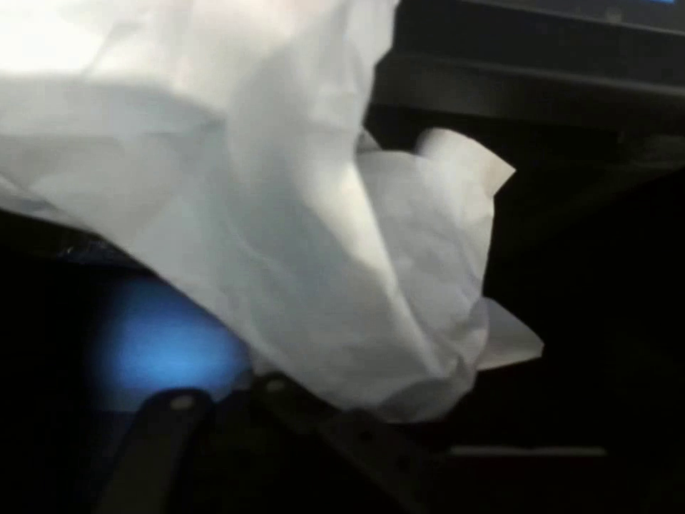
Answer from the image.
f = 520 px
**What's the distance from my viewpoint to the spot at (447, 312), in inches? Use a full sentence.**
The spot at (447, 312) lies at roughly 5.6 inches from the camera.

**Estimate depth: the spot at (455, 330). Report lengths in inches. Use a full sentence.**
The estimated depth of the spot at (455, 330) from the camera is 5.6 inches.

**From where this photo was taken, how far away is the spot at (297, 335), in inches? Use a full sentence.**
The spot at (297, 335) sits 5.1 inches from the camera.

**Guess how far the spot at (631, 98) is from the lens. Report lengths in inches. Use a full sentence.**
The spot at (631, 98) has a depth from the camera of 4.5 inches.

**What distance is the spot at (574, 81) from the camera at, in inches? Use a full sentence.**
The range from the camera to the spot at (574, 81) is 4.4 inches.

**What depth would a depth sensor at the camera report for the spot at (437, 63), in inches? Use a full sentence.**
The z-distance from the camera to the spot at (437, 63) is 4.3 inches.

